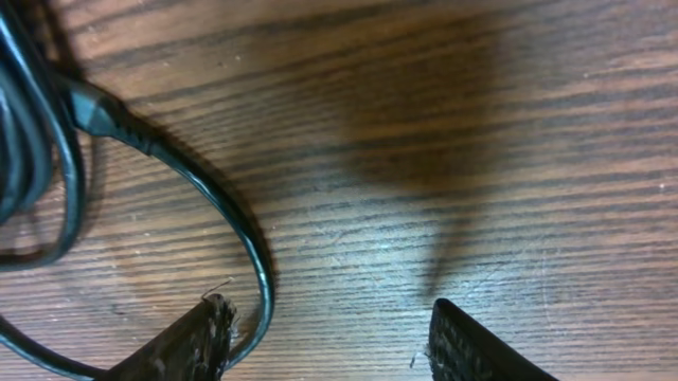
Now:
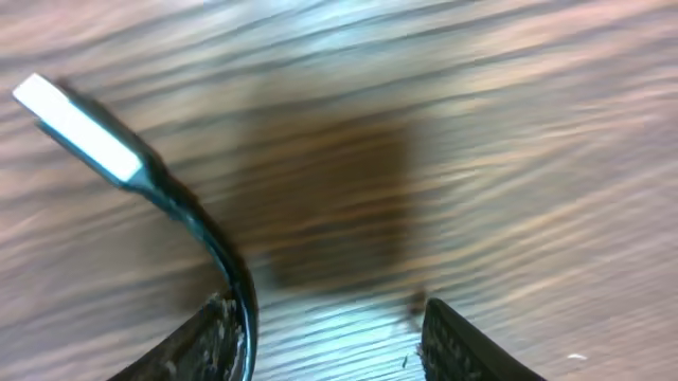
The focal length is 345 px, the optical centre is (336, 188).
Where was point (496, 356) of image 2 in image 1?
on the gripper
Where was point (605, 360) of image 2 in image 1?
out of view
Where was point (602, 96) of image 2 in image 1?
out of view
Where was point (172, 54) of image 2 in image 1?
out of view
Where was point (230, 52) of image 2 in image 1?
out of view
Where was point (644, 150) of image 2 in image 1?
out of view
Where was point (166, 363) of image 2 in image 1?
on the gripper
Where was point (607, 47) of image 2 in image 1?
out of view
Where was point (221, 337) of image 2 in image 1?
on the gripper
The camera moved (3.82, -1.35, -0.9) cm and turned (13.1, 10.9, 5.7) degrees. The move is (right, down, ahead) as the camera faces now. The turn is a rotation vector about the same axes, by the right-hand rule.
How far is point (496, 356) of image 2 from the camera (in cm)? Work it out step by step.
In image 1: it moves with the camera, so can't triangulate
Depth ≈ 6.3 cm
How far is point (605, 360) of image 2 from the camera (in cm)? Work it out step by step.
In image 1: out of view, so can't triangulate
Depth ≈ 11.4 cm
